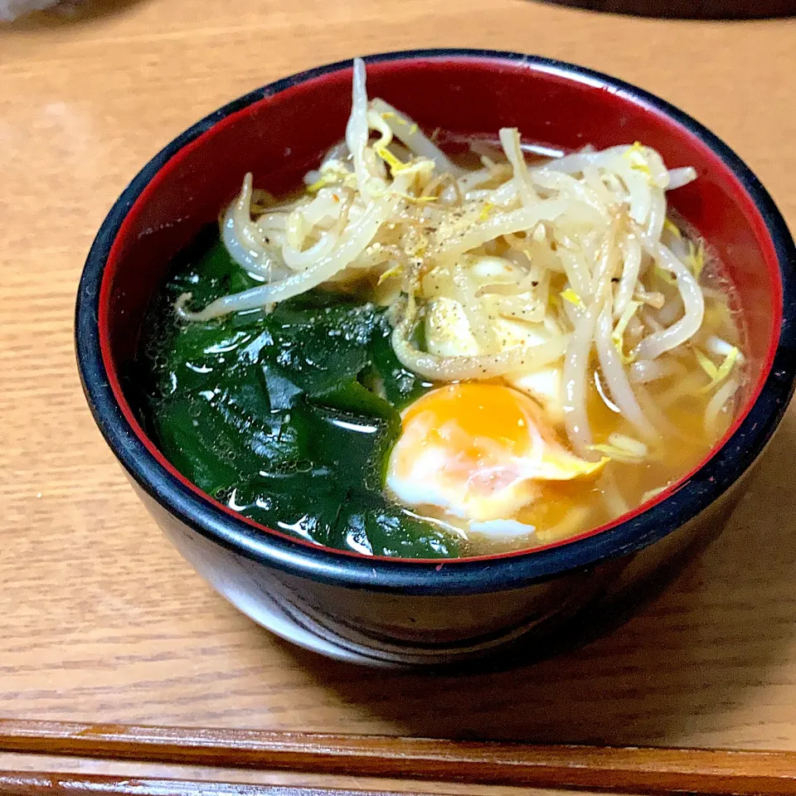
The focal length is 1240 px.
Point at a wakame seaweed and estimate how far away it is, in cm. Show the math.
Location: (280, 406)
Edge pixels: (161, 289), (454, 555)
Span in pixels = √((454 − 161)² + (555 − 289)²) = 396 px
Physical span ≈ 7.0 cm
Depth = focal length × physical span ÷ span in pixels = 1240 × 7.0 ÷ 396 = 21.9 cm
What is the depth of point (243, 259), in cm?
23.8
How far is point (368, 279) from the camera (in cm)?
23.5
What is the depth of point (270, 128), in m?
0.235
